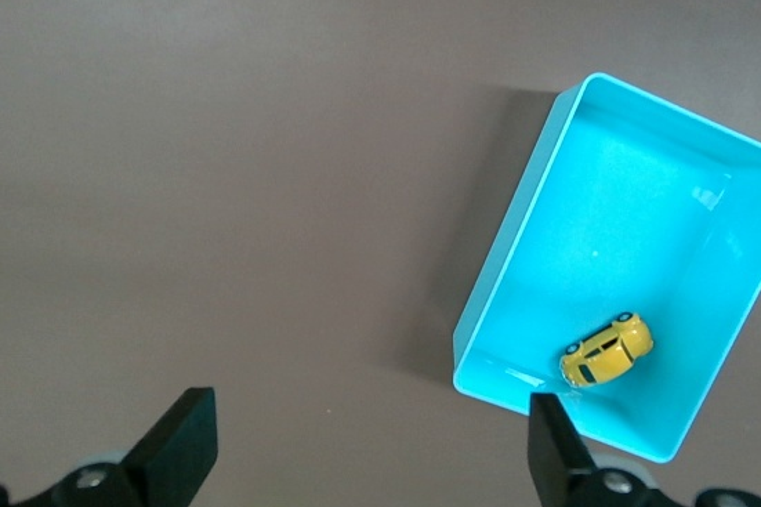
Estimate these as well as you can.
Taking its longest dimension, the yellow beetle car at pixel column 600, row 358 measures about one hundred seven millimetres.
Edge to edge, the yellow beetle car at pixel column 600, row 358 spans forty-seven millimetres.
